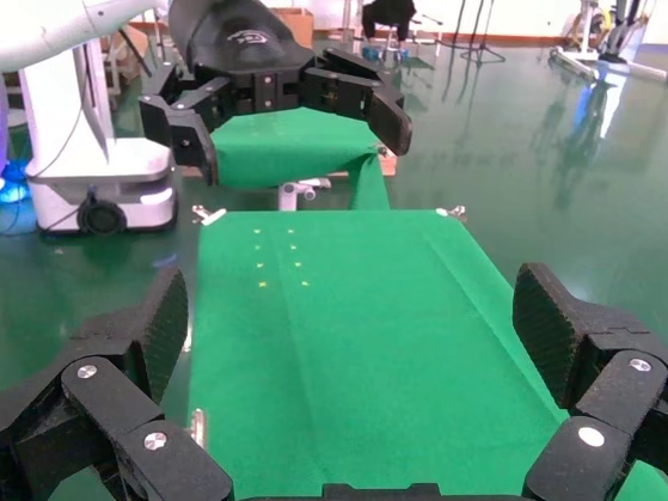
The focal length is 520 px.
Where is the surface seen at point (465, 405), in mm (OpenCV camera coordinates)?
(174, 206, 695)

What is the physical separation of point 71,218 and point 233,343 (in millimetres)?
1399

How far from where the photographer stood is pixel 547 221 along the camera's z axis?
2.301 metres

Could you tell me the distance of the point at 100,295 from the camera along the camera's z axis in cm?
164.4

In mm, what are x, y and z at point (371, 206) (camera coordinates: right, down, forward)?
(102, -124, 1462)

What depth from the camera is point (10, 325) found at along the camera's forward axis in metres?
1.517

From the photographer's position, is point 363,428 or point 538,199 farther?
point 538,199

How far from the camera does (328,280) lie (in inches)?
36.34

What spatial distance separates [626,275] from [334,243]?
145.0 centimetres

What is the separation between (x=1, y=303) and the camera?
159.7 cm

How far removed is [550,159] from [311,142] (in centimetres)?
187.0

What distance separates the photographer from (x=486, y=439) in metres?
0.652

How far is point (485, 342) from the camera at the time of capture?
803 millimetres

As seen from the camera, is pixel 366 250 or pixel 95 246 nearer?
pixel 366 250

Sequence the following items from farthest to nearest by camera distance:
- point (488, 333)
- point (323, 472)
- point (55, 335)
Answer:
point (55, 335) → point (488, 333) → point (323, 472)

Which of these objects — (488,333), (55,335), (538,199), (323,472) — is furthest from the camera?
(538,199)

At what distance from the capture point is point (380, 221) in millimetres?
1117

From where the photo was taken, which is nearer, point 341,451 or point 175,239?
point 341,451

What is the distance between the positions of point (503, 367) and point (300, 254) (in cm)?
41.7

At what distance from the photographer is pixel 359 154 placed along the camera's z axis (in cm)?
146.5

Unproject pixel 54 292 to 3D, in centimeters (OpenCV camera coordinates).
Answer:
(-90.4, 13.5, 165.0)

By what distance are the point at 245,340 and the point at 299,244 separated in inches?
11.35

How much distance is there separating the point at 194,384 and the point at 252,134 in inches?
36.91
